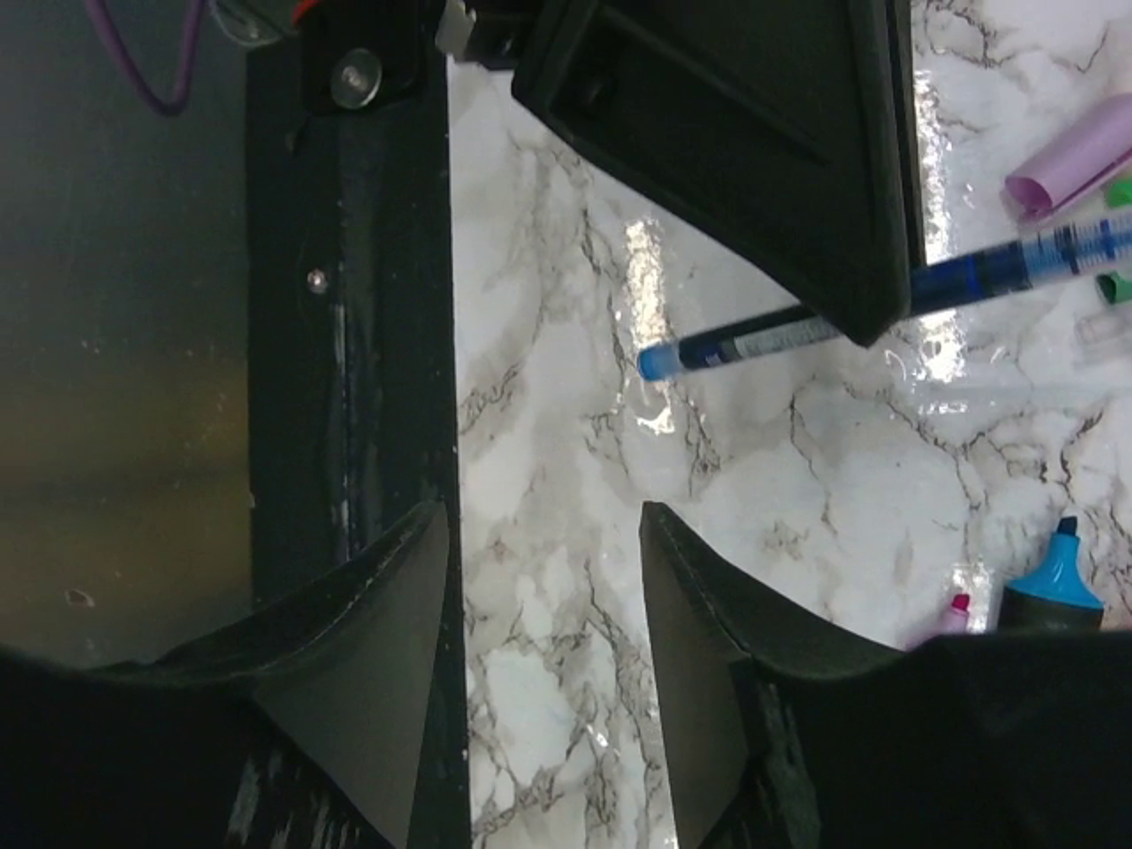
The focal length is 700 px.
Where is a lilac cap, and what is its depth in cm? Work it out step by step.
Pixel: (1090, 151)
Edges: (1060, 135), (1098, 184)
Size in pixels = √((1098 - 1060)² + (184 - 135)²) = 62 px
Real size ≈ 2.0 cm
Distance from the camera = focal length × real size / size in pixels = 700 × 2.0 / 62 = 22.6 cm
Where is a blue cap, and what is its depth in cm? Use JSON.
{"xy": [658, 363], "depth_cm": 17.2}
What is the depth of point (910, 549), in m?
0.25
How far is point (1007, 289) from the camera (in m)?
0.12
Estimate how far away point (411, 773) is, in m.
0.12
